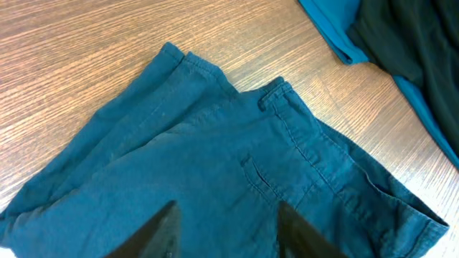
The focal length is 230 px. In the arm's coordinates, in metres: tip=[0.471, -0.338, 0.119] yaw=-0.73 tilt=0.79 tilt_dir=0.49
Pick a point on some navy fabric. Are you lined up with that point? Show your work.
Navy fabric: pixel (225, 150)
Where the gripper would land if lowered straight down: (186, 203)
Error right in the image ≈ 0.033 m
Error up in the image ≈ 0.046 m
Image right, in the arm's axes = (cos(yaw), sin(yaw)) = (cos(-0.73), sin(-0.73)) = (0.745, -0.667)
Image up, in the arm's axes = (-sin(yaw), cos(yaw)) = (0.667, 0.745)
Move = error right * image right + error up * image up = 0.033 * (0.745, -0.667) + 0.046 * (0.667, 0.745) = (0.055, 0.012) m
New position = tip + move = (0.471, -0.338) + (0.055, 0.012) = (0.526, -0.326) m
Length of the move = sqrt(0.055^2 + 0.012^2) = 0.056 m
Lined up (within 0.02 m)? 0.056 >= 0.02, so no
